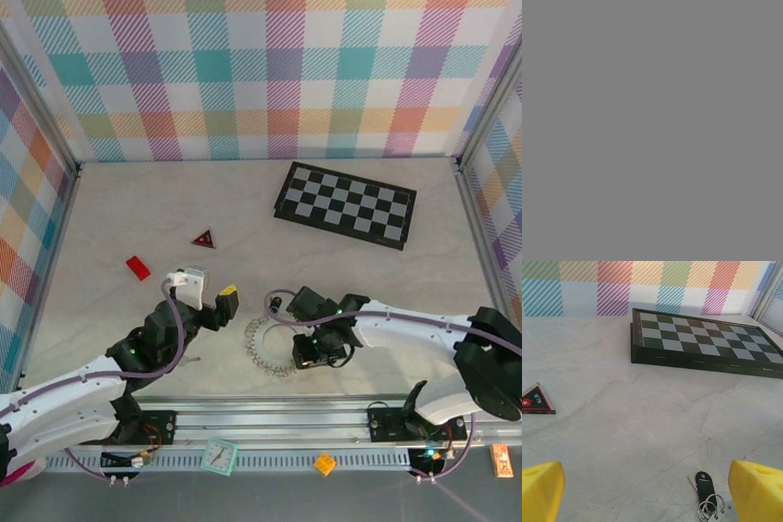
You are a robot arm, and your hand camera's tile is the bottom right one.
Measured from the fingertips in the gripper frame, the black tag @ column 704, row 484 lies 0.075 meters right, 0.148 meters down and 0.120 meters forward.
